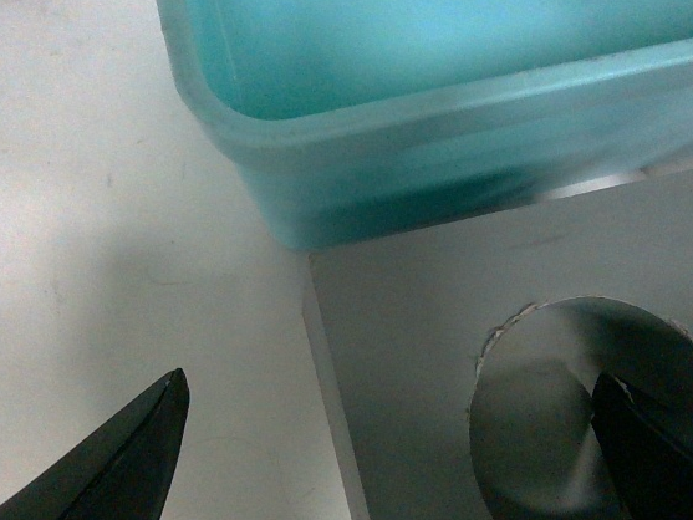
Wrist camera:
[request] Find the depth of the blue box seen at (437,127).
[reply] Roughly 3.3 in.
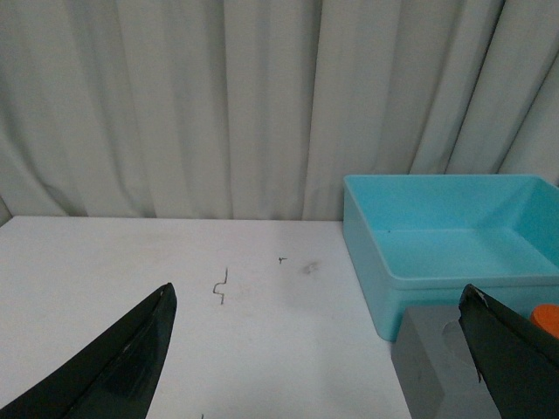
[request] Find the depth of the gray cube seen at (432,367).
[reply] Roughly 11.2 in.
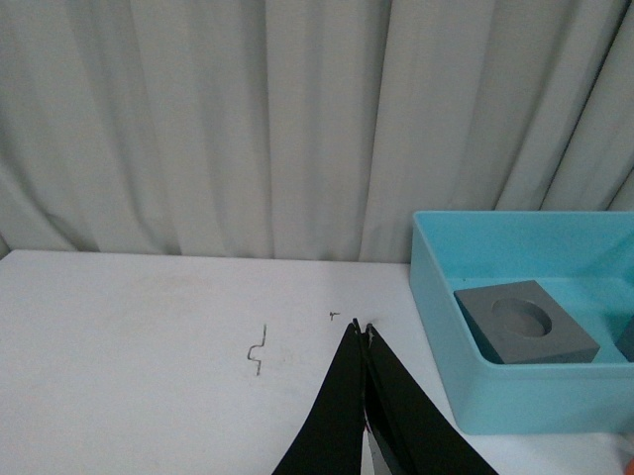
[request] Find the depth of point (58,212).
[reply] Roughly 21.5 in.
